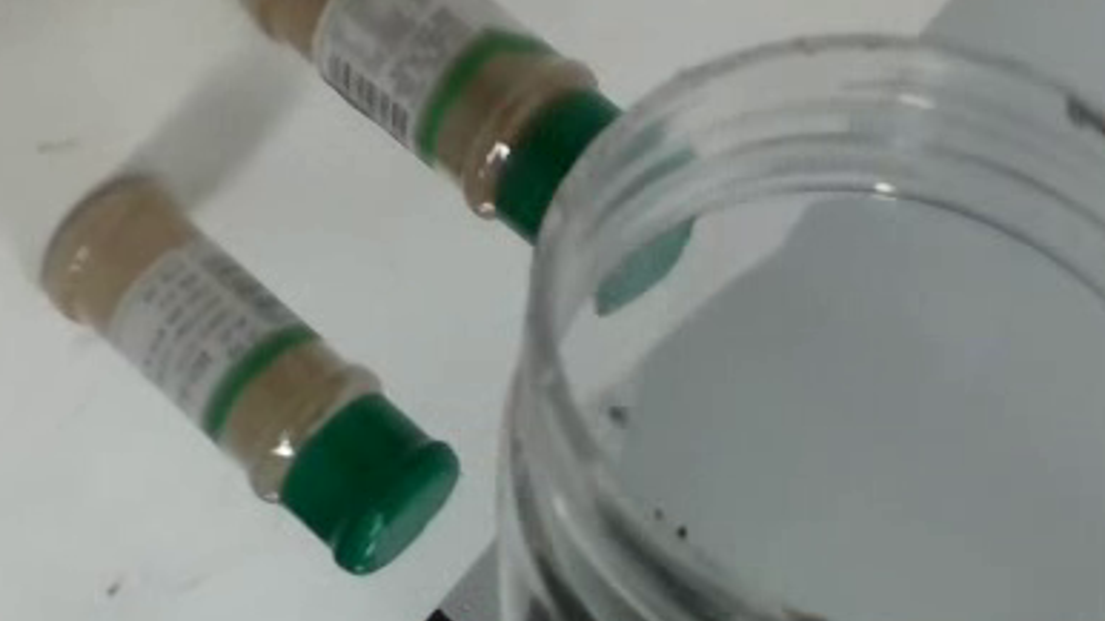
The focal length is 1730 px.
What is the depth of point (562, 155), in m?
0.348
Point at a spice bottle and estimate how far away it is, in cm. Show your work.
Location: (313, 430)
Opposite edges: (69, 214), (421, 529)
Span in the image = √((421 − 69)² + (529 − 214)²) = 472 px
True span ≈ 10.6 cm
Distance = focal length × true span / span in the image = 1730 × 10.6 / 472 = 38.9 cm
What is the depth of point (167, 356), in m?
0.382
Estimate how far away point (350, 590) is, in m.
0.708
